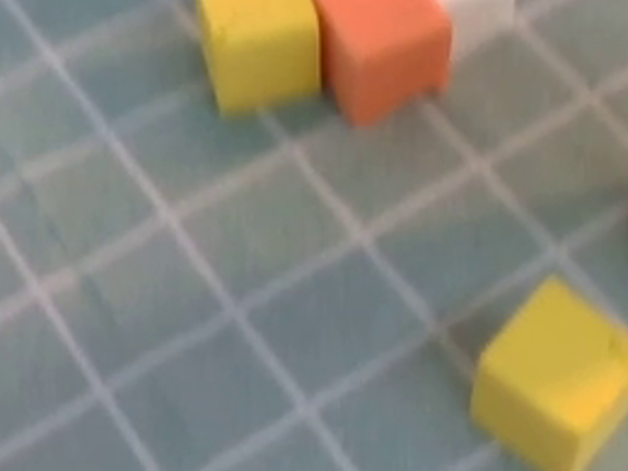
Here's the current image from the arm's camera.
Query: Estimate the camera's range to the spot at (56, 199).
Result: ~48.2 cm
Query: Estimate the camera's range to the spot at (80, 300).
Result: ~46.3 cm
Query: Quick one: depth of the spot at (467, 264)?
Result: ~46.9 cm
